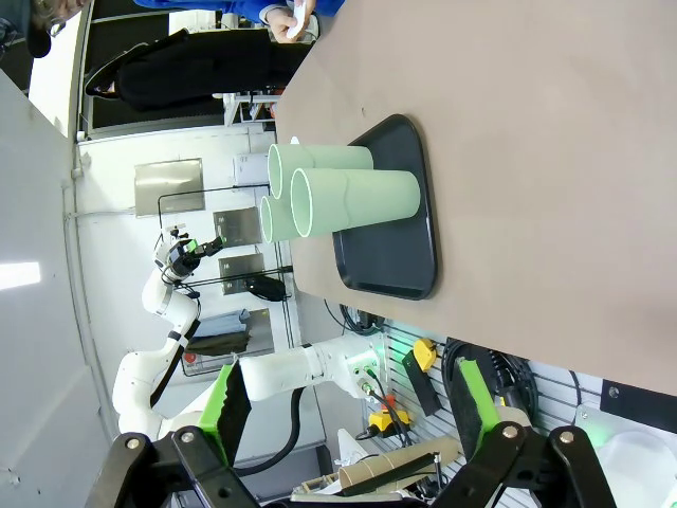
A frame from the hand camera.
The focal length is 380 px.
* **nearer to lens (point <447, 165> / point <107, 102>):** Point <447, 165>.
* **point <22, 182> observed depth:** 2.28 metres.
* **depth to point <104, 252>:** 3.67 metres.
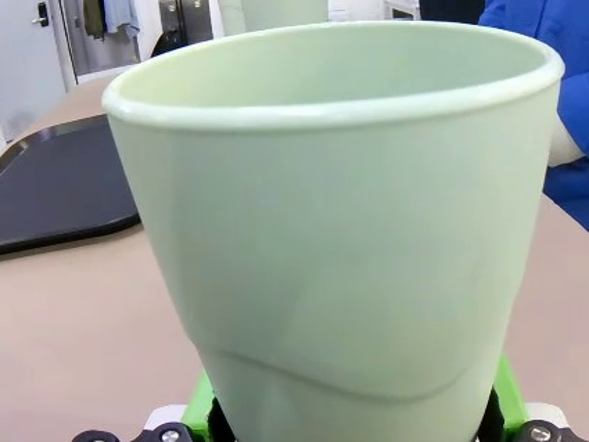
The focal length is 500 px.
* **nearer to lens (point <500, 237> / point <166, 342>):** Point <500, 237>.
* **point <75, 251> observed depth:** 0.36 metres.
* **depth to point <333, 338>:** 0.07 metres.
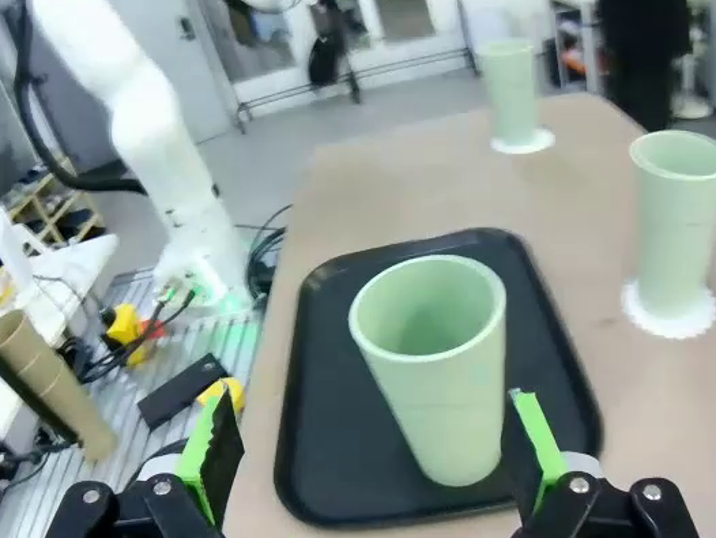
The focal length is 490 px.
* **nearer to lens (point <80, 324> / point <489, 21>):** Point <80, 324>.
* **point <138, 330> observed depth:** 0.79 metres.
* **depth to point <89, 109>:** 4.13 metres.
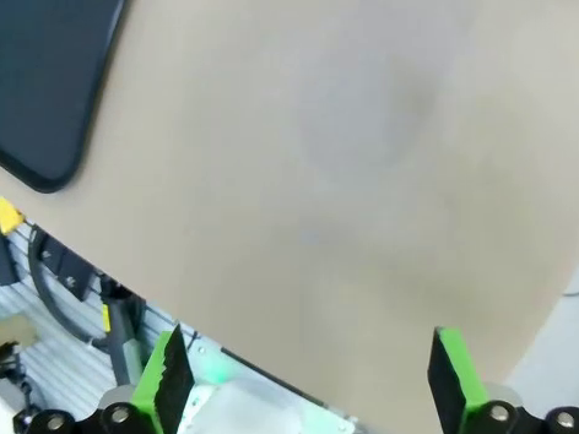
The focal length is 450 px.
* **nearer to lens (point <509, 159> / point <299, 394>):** Point <509, 159>.
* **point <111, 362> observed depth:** 0.64 metres.
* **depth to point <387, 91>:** 0.30 metres.
